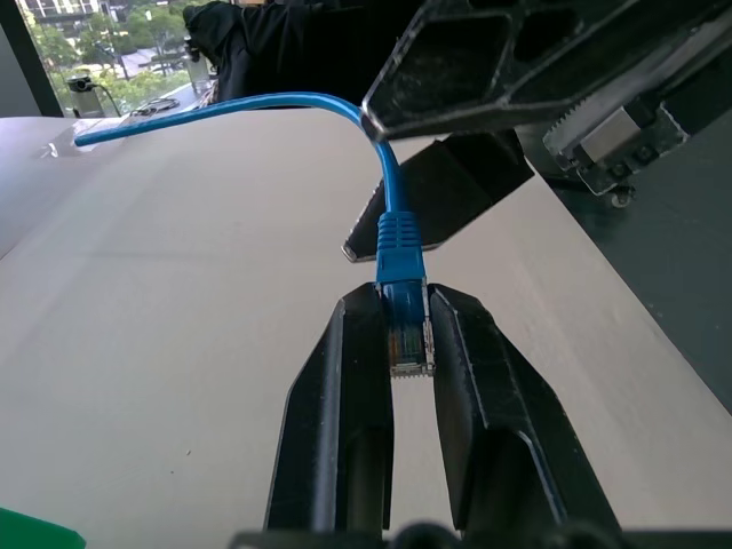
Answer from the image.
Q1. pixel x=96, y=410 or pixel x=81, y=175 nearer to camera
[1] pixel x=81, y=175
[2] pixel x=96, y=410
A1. 2

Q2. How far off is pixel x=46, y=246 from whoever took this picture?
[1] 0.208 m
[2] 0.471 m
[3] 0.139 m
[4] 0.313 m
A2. 4

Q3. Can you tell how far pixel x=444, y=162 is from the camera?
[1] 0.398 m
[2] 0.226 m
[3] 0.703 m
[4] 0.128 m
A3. 4

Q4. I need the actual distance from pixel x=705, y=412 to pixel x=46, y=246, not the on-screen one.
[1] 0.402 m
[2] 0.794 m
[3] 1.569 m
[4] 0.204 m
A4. 1

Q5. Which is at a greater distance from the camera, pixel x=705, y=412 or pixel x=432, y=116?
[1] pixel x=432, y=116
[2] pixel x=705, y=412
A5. 2

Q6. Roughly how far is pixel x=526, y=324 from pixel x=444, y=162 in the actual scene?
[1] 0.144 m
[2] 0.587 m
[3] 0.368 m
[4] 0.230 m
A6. 1

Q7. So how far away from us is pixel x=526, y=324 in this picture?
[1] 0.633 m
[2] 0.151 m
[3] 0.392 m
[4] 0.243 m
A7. 4

